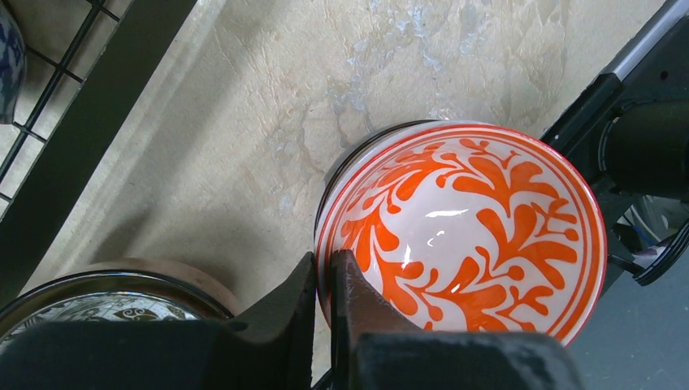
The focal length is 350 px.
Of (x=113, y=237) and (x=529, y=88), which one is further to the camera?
(x=529, y=88)

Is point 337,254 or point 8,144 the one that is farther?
point 8,144

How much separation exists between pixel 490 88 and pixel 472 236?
0.372ft

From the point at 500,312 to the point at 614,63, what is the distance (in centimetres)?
20.6

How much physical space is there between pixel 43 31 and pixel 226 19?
93mm

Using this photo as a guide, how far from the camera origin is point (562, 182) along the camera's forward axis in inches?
5.71

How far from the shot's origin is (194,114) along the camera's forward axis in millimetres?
206

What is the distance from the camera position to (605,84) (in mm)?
244

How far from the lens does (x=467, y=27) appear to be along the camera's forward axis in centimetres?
22.6

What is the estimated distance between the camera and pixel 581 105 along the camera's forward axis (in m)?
0.24

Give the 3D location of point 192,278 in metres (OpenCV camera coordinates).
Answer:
(-0.077, 0.039, 0.170)

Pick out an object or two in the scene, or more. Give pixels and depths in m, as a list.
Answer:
- orange-leafed bowl (463, 227): 0.182 m

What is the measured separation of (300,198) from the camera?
22.6 centimetres

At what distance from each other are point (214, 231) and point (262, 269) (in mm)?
39

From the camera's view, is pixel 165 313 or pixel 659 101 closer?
pixel 165 313

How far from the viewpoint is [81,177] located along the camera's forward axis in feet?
0.51

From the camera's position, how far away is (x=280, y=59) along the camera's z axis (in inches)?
8.22

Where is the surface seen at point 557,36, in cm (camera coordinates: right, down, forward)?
(14.3, -11.1, 23.8)
